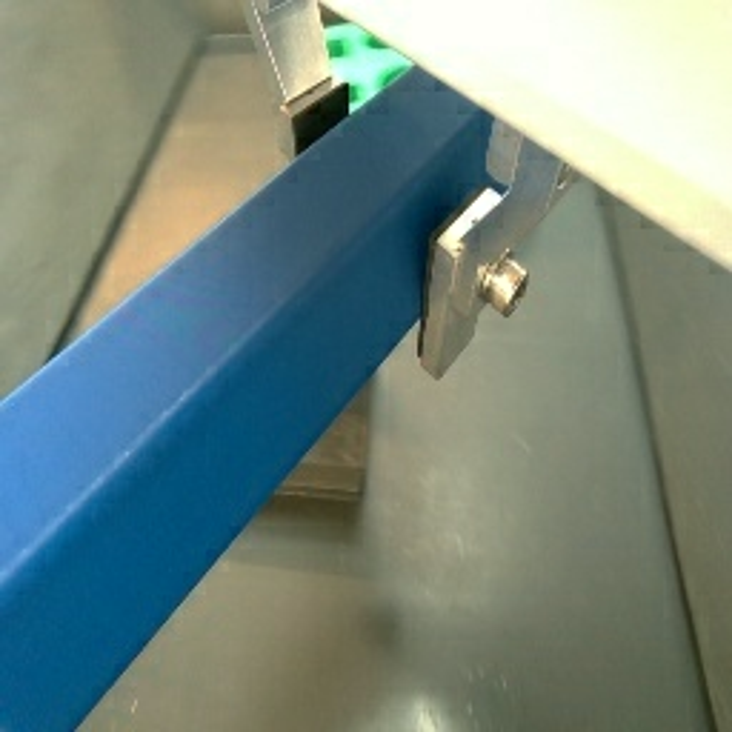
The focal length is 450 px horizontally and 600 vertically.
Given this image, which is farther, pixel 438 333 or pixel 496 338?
pixel 496 338

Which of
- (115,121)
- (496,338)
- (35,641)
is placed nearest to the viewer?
(35,641)

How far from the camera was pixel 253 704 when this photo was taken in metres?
0.268

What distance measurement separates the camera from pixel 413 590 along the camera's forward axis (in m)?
0.290

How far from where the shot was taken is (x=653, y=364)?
0.332 metres

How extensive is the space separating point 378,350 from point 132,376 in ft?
0.193

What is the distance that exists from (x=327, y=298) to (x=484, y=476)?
0.832 ft

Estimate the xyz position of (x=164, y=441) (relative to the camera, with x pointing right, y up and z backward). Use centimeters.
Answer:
(-3.4, -1.0, -7.8)

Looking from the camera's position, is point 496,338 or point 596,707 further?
point 496,338

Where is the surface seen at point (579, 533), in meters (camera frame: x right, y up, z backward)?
(0.148, -0.084, -0.297)

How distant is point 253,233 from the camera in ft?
0.328

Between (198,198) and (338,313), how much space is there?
0.430 m

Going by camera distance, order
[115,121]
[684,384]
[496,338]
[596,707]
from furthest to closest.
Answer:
[115,121] → [496,338] → [684,384] → [596,707]

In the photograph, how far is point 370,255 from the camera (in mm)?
102

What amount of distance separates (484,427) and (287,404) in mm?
264

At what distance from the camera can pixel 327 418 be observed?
0.111 metres

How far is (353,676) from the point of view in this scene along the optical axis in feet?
0.889

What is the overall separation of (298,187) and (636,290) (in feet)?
1.167

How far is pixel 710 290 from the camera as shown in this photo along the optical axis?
1.031ft

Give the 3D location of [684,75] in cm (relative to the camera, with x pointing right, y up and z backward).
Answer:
(3.7, 2.5, -5.0)

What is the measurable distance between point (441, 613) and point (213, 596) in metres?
0.151

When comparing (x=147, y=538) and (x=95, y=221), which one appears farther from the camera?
(x=95, y=221)

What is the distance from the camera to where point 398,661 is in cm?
27.2
